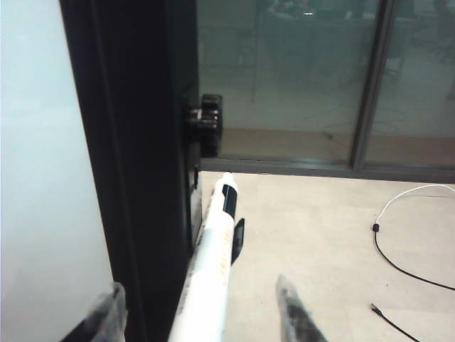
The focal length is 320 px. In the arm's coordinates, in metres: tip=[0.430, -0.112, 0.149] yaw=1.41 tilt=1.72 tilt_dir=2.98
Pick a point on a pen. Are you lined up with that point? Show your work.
Pen: pixel (207, 273)
Where the gripper would land if lowered straight down: (201, 307)
Offset right in the picture ≈ 0.001 m
Offset up in the picture ≈ 0.014 m
Picture right, in the arm's axes = (cos(yaw), sin(yaw)) = (cos(1.41), sin(1.41)) = (0.160, 0.987)
Picture up, in the arm's axes = (-sin(yaw), cos(yaw)) = (-0.987, 0.160)
Move = offset right × picture right + offset up × picture up = 0.001 × (0.160, 0.987) + 0.014 × (-0.987, 0.160) = (-0.014, 0.003) m
New position = tip + move = (0.430, -0.112) + (-0.014, 0.003) = (0.416, -0.109) m
Distance to move = √((-0.014)² + 0.003²) = 0.014 m
Lined up (within 0.02 m)? 0.014 < 0.02, so yes
